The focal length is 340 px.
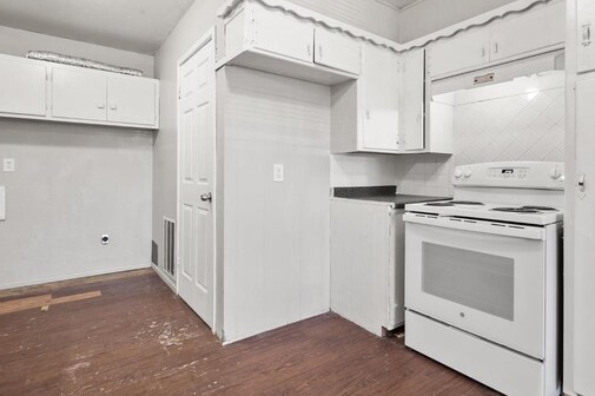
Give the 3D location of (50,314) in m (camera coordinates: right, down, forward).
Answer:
(-2.00, 0.93, 2.91)

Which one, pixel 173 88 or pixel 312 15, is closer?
pixel 312 15

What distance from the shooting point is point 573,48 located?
154 centimetres

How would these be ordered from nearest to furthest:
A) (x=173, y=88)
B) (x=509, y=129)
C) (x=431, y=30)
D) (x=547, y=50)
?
(x=547, y=50) < (x=509, y=129) < (x=431, y=30) < (x=173, y=88)

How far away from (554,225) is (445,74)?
128cm

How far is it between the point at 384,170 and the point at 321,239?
92 centimetres

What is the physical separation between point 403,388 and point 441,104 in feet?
6.54

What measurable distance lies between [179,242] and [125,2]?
84.3 inches

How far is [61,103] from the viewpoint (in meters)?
3.38

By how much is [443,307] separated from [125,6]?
344cm

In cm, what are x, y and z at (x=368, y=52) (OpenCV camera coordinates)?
(54, -111, 250)

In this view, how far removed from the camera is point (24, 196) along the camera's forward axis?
139 inches

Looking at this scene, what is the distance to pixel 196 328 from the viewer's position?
8.47 feet

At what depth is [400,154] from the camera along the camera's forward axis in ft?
9.97

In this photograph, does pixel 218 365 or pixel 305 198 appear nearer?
pixel 218 365

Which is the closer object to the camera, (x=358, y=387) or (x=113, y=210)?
(x=358, y=387)

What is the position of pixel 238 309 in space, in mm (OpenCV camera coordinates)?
(-396, 755, 2390)

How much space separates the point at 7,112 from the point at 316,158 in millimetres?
2865

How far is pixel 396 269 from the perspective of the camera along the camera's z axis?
2341 millimetres

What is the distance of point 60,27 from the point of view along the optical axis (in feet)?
11.1

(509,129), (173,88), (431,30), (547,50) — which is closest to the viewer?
(547,50)

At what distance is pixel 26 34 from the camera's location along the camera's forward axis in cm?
345

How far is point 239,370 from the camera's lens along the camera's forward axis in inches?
80.6
